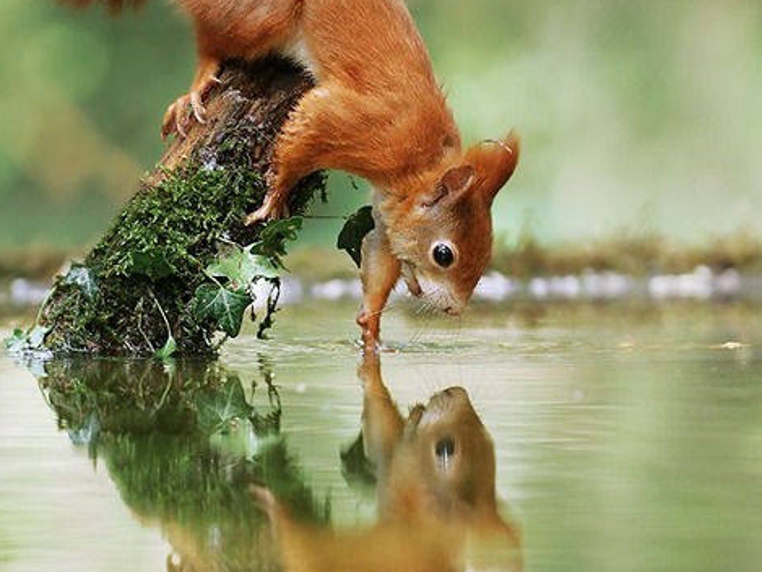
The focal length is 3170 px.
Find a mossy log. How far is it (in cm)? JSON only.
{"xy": [187, 234], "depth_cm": 158.4}
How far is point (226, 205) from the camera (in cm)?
158.6
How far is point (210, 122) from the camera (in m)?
1.59
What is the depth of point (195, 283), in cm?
159.7
